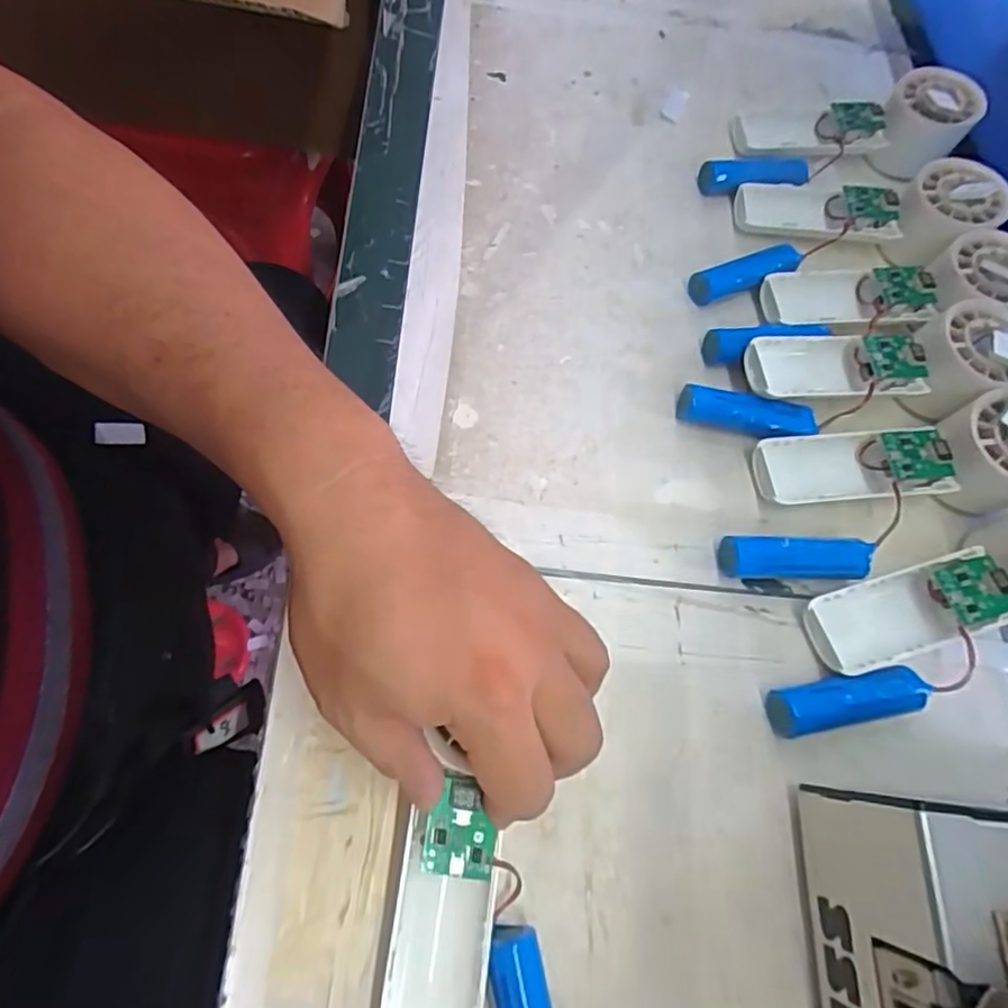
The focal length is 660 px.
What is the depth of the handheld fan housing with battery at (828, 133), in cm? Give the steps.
Edges: (697, 182), (987, 103)
Real size ≈ 21.0 cm
Apparent size = √((987 - 697)² + (182 - 103)²) = 301 px
Distance = focal length · real size / apparent size = 660 · 21.0 / 301 = 46.0 cm
